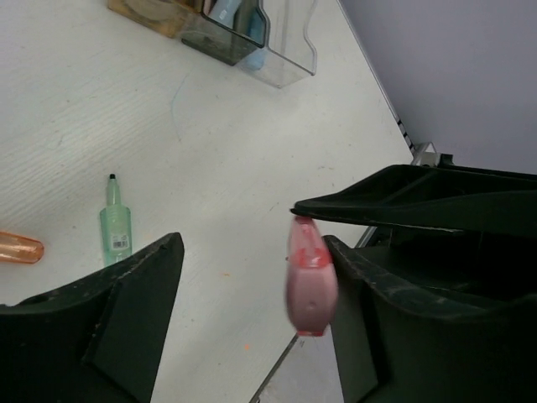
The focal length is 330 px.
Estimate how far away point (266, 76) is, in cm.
44.2
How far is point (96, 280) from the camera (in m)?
0.090
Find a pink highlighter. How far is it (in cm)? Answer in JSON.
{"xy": [312, 280], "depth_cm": 9.0}
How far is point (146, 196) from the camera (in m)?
0.349
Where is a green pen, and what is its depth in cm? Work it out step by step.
Pixel: (114, 214)
Endpoints: (101, 220), (130, 219)
Apparent size = √((130 - 101)² + (220 - 219)²) = 29 px
True size ≈ 2.7 cm
Depth = focal length × true size / apparent size = 330 × 2.7 / 29 = 30.7 cm
